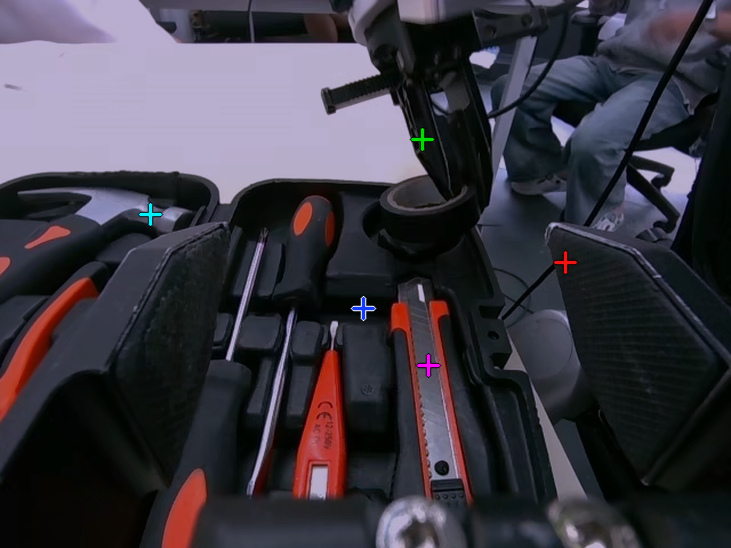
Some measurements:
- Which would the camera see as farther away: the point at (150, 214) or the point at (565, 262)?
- The point at (150, 214) is farther.
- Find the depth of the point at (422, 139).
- I'd estimate 10.0 in.
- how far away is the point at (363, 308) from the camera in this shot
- Approximately 9.0 in.
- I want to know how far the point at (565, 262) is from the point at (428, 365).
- I get 4.4 in.
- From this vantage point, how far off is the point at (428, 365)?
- Maybe 7.7 in.
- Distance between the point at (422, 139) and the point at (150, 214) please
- The distance is about 6.5 in.
